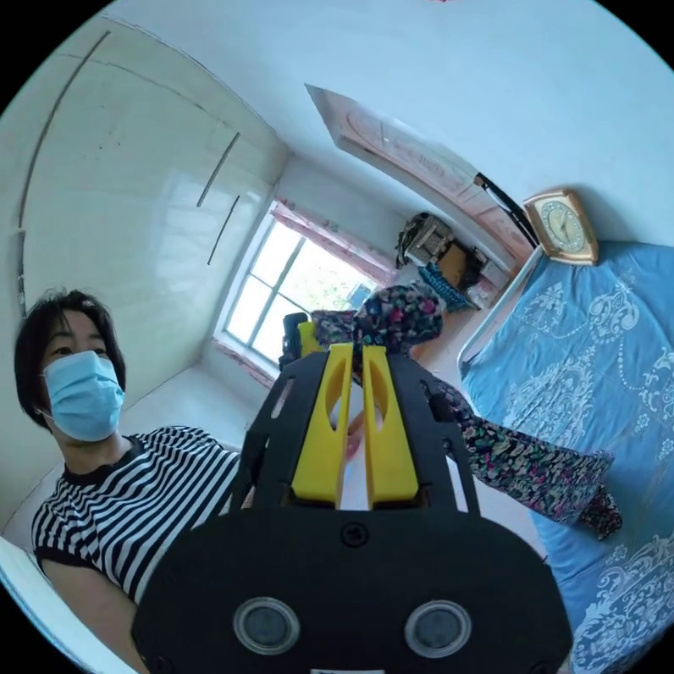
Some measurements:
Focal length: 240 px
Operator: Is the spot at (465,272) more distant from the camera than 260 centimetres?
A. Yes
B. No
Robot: B.
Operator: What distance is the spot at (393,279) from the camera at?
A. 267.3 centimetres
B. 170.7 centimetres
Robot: A.
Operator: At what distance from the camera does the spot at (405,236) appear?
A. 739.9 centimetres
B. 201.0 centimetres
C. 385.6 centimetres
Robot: B.
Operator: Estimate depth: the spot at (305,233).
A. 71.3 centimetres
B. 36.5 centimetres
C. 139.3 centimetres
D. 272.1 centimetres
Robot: D.
